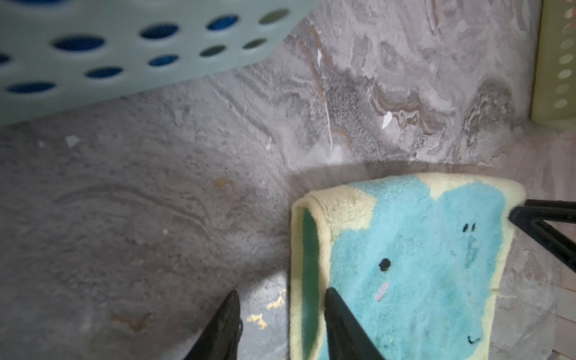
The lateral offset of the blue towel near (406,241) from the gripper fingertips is 87 millimetres to the right.
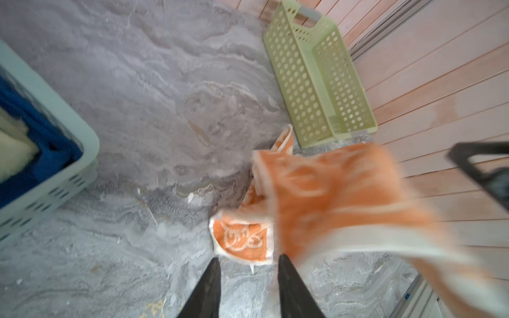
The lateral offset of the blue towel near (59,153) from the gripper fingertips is 152 millimetres to the left.
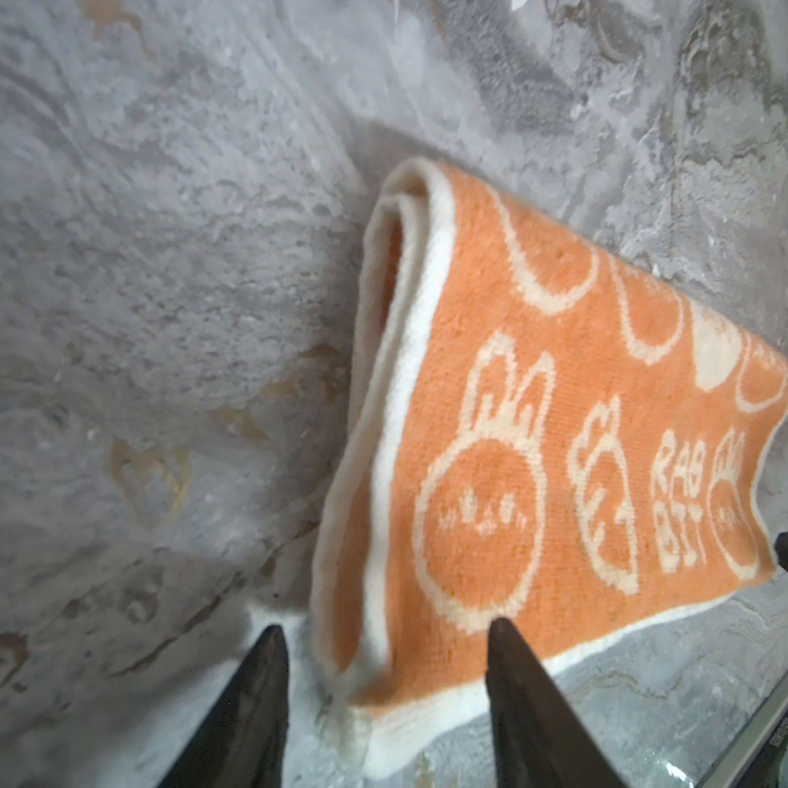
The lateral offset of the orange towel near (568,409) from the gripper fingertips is 55 millimetres to the right.
